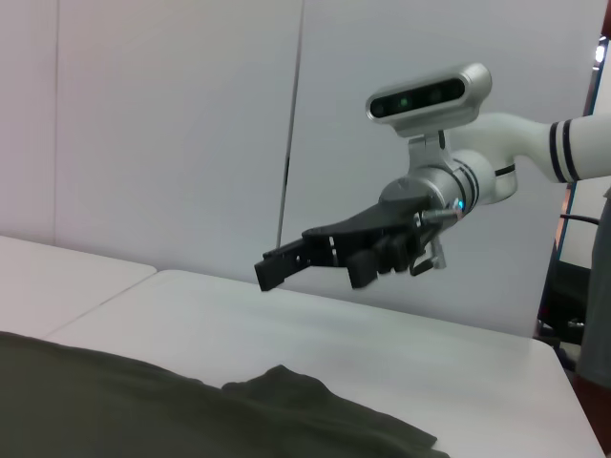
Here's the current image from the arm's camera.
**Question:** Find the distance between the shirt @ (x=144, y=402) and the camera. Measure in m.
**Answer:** 0.543 meters

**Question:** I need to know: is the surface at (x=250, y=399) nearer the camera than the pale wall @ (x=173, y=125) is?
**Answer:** yes

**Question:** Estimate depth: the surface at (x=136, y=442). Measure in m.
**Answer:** 0.483 meters

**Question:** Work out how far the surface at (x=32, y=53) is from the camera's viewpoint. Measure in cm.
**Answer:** 91.5 centimeters

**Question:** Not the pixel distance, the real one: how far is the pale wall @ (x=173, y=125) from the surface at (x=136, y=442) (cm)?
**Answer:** 53.4 centimeters

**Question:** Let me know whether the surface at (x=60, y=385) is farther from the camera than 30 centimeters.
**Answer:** yes

